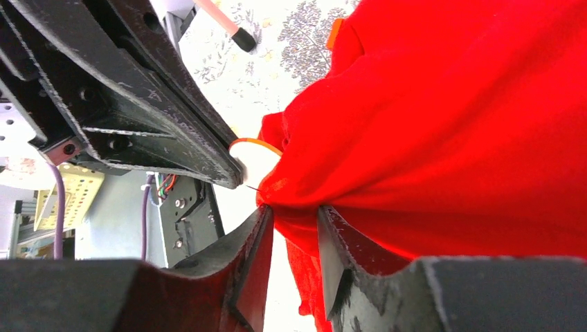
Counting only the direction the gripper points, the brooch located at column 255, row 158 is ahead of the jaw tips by 9 millimetres.
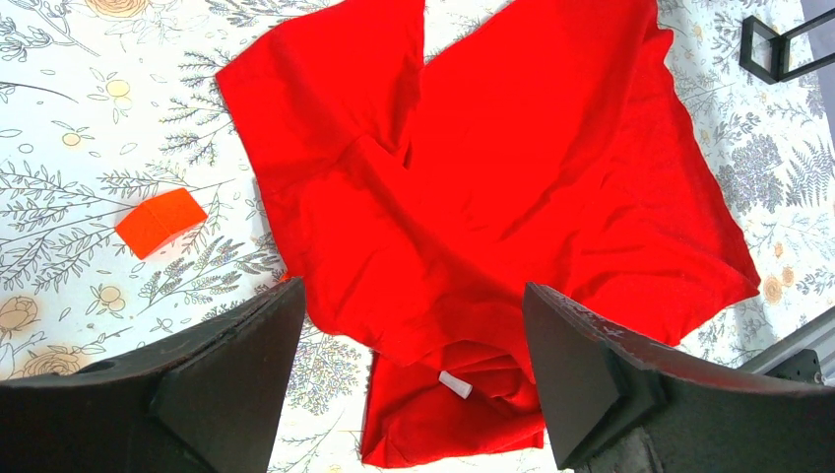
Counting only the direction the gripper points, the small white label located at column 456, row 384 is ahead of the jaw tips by 42 millimetres.
